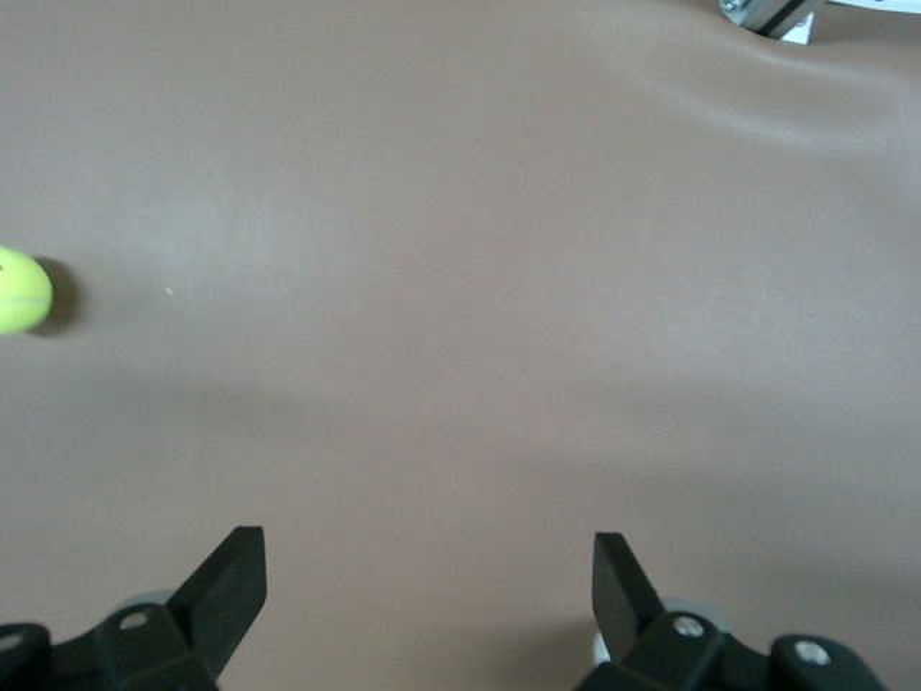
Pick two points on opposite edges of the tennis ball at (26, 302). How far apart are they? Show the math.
True span ≈ 5.9 cm
Opposite edges: (26, 255), (26, 328)
Apparent span = 328 - 255 = 73 px
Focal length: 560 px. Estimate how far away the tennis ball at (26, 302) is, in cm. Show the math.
Depth = focal length * true span / apparent span = 560 * 5.9 / 73 = 45.3 cm
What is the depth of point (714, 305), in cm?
47.9
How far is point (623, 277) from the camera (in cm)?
47.7
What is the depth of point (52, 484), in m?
0.488
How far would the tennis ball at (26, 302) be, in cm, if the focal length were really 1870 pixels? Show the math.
Depth = focal length * true span / apparent span = 1870 * 5.9 / 73 = 151.1 cm
